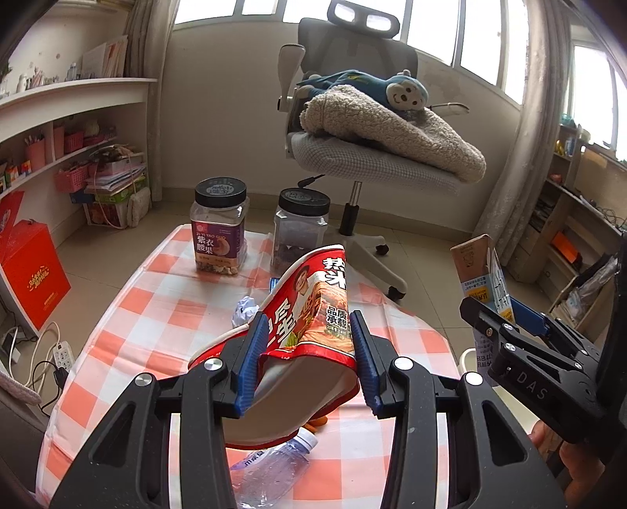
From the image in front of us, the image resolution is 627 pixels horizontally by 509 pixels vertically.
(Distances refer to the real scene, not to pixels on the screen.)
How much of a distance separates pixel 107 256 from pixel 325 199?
38.95 inches

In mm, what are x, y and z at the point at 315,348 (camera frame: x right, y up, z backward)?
(2, -34, -89)

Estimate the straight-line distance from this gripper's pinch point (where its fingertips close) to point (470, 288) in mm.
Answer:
122

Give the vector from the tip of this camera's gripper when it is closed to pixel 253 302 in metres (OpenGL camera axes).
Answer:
(-0.076, -0.025, -0.194)

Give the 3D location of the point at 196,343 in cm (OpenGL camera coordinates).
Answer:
(-16.8, -12.6, -31.8)

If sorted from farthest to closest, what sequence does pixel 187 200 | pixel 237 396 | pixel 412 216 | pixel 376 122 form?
pixel 412 216 → pixel 187 200 → pixel 376 122 → pixel 237 396

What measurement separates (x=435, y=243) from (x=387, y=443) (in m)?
1.352

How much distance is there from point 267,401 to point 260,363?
20 millimetres

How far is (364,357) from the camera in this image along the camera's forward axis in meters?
0.084

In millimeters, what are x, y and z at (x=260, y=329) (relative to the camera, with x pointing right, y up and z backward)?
(-22, -32, -105)

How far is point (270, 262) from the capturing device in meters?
0.492

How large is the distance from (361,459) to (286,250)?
36.3 cm

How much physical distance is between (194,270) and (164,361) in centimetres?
20.7

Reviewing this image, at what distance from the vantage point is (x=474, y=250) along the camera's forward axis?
14.8cm

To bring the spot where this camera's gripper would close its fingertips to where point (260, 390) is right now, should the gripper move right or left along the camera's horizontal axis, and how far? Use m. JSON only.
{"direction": "left", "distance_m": 0.021}

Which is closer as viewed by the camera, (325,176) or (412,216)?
(325,176)

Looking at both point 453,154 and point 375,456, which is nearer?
point 375,456

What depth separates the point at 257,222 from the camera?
1.184m

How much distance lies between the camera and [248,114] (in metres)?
1.021

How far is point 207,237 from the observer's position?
0.400 metres

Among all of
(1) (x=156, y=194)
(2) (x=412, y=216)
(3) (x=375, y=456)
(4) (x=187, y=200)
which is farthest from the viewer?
(2) (x=412, y=216)

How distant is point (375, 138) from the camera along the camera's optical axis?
473 millimetres

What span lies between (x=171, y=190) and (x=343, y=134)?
1.142 metres

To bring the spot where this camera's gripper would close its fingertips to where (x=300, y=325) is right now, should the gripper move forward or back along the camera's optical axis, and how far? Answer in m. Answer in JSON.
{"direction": "back", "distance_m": 0.021}

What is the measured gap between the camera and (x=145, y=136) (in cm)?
93.1

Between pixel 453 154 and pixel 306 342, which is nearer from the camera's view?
pixel 306 342

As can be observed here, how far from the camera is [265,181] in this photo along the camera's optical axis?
123.8 centimetres
